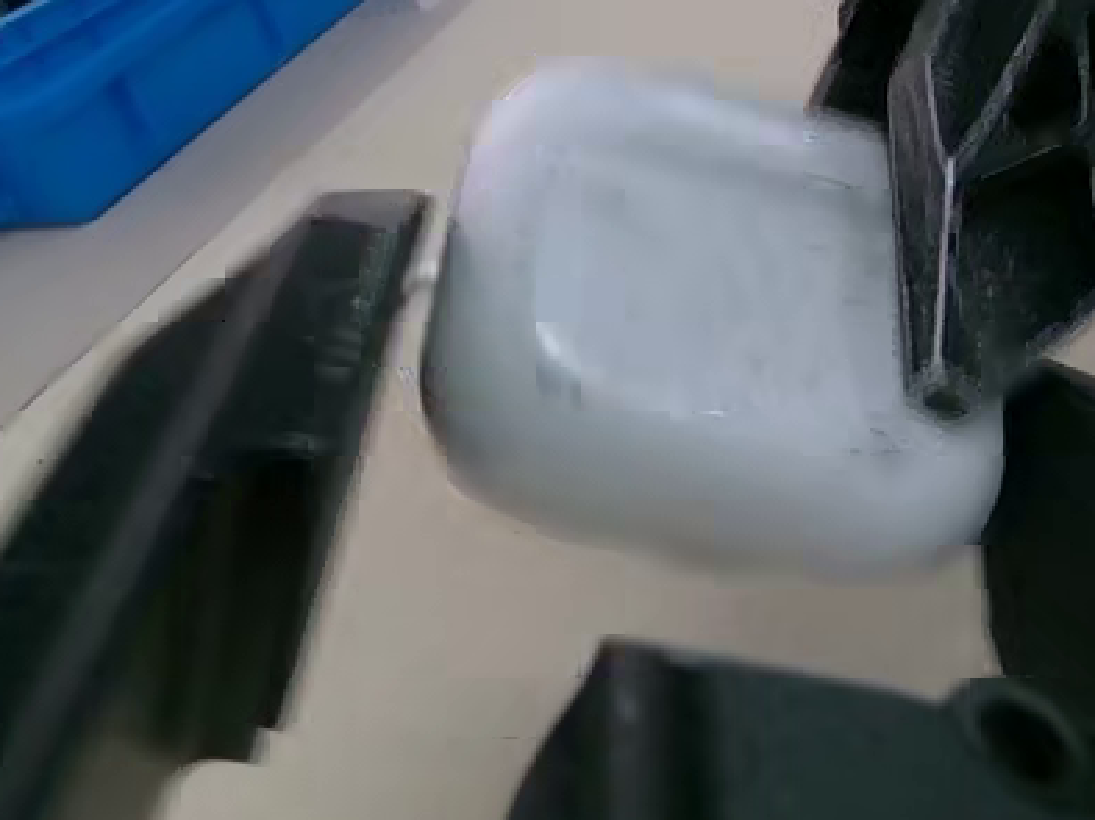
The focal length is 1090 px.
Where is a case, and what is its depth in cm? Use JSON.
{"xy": [693, 334], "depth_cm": 8.4}
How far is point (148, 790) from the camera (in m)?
0.064
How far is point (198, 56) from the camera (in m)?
0.514
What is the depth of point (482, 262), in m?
0.085
